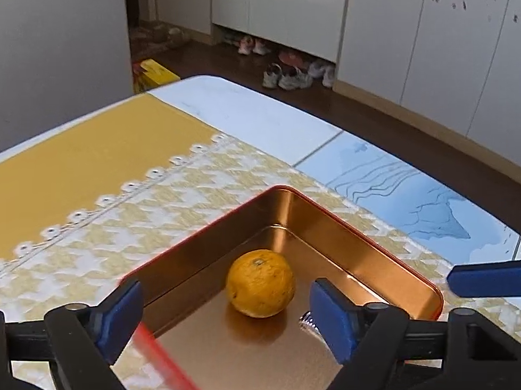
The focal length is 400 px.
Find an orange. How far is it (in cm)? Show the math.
Location: (259, 281)
Endpoints: (226, 292), (293, 275)
Size in pixels = sqrt((293 - 226)^2 + (292 - 275)^2) = 69 px
Physical size: about 5.3 cm
Depth = focal length * physical size / size in pixels = 400 * 5.3 / 69 = 30.7 cm
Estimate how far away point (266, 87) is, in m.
2.25
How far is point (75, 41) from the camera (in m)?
1.17
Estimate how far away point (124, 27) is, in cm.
128.9
